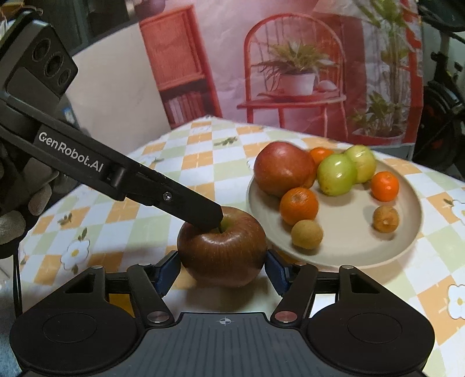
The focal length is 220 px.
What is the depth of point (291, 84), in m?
0.701
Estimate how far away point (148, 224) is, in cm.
26.2
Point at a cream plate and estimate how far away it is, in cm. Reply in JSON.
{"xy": [351, 241], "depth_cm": 17.5}
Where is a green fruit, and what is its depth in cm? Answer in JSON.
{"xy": [336, 174], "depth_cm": 20.2}
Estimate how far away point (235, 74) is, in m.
0.683
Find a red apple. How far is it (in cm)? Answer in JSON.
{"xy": [226, 257], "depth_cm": 12.0}
